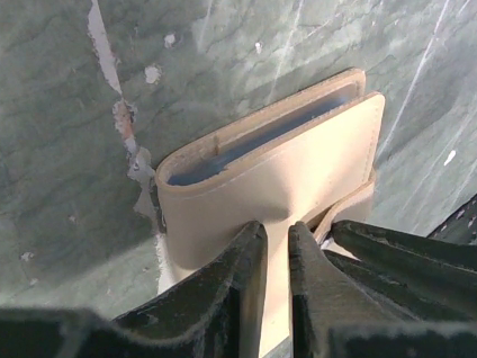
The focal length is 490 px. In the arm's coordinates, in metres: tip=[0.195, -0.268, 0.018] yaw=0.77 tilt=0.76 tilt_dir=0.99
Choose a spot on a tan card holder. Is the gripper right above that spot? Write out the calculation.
Tan card holder: pixel (277, 171)
Going straight down, the gripper lands at: (240, 196)
Error right in the image ≈ 0.003 m
Error up in the image ≈ 0.019 m
Image right, in the arm's axes = (cos(yaw), sin(yaw)) = (cos(0.77), sin(0.77)) = (0.718, 0.696)
Image up, in the arm's axes = (-sin(yaw), cos(yaw)) = (-0.696, 0.718)
Move = error right * image right + error up * image up = 0.003 * (0.718, 0.696) + 0.019 * (-0.696, 0.718) = (-0.011, 0.016) m
Target = tip + move = (0.195, -0.268) + (-0.011, 0.016) = (0.184, -0.252) m
Distance to move = sqrt((-0.011)^2 + 0.016^2) = 0.019 m
Lined up (within 0.02 m)? 0.019 < 0.02, so yes
